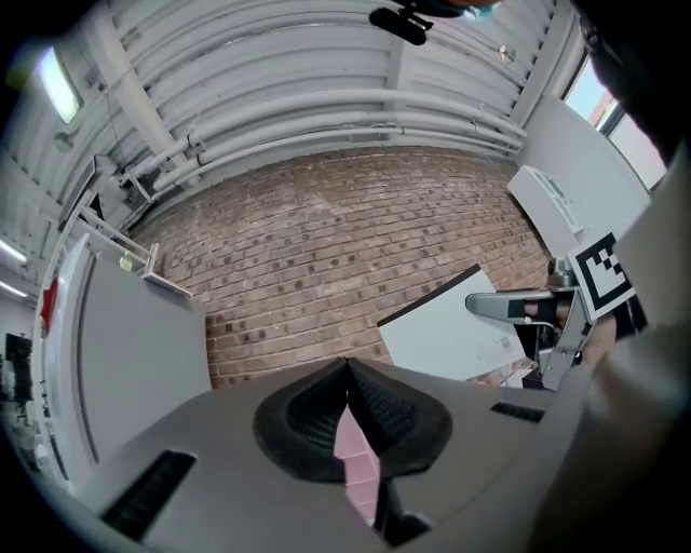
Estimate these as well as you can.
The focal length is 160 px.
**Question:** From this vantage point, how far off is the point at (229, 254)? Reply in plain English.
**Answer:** The point at (229, 254) is at a depth of 0.773 m.

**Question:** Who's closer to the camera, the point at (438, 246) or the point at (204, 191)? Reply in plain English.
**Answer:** The nearer to the camera, of the point at (438, 246) and the point at (204, 191), is the point at (438, 246).

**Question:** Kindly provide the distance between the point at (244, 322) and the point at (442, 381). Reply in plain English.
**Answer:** Measured in 3D, the distance from the point at (244, 322) to the point at (442, 381) is 0.778 m.

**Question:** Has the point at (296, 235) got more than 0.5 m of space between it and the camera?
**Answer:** Yes

